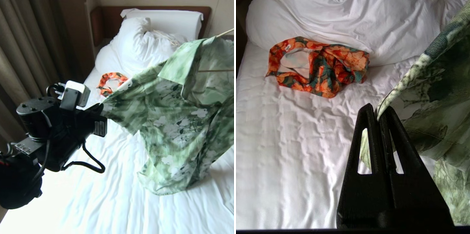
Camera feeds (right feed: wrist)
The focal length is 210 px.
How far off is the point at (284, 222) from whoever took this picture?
52.4 centimetres
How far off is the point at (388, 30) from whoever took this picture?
82.1 centimetres
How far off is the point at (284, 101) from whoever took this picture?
81.9 centimetres
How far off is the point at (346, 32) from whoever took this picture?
83.8 centimetres
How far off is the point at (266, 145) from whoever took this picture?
69.1 centimetres
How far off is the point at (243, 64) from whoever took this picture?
103.0 centimetres
